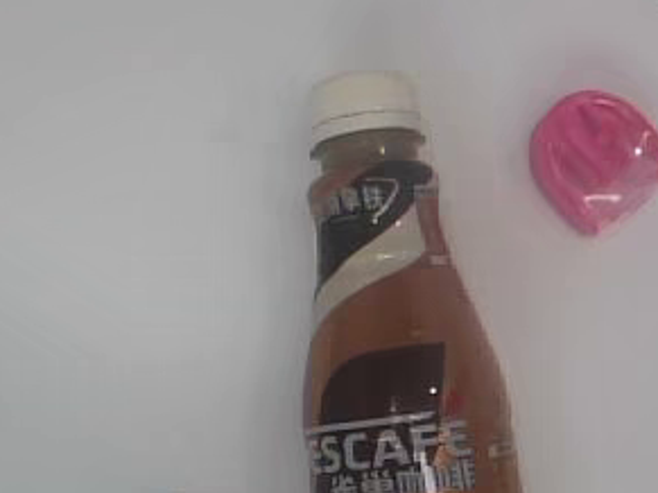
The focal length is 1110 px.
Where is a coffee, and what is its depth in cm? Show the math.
Position in the image: (410, 462)
Edges: (303, 393), (501, 370)
Size in the image = √((501 - 303)² + (393 - 370)²) = 199 px
Physical size ≈ 5.3 cm
Depth = focal length × physical size / size in the image = 1110 × 5.3 / 199 = 29.6 cm
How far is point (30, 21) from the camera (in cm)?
33.7
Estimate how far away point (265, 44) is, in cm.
34.4
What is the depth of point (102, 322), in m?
0.33
